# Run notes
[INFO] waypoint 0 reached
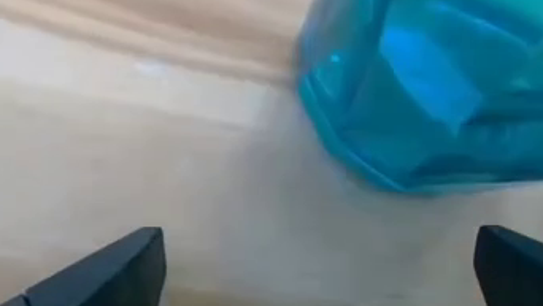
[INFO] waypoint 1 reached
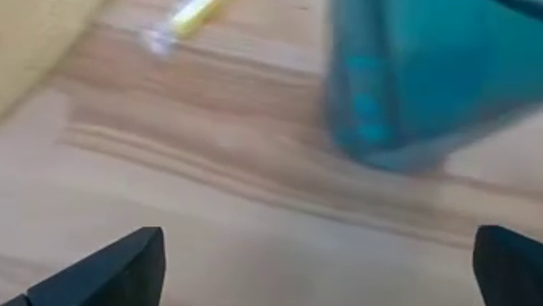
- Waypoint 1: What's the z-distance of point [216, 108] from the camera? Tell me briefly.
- Roughly 235 mm.
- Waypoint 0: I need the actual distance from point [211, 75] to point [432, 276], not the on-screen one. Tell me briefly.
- 71 mm or so.
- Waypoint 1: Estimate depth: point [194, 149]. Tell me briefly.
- Approximately 231 mm.
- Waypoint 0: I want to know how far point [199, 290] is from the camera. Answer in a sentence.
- It's 111 mm away.
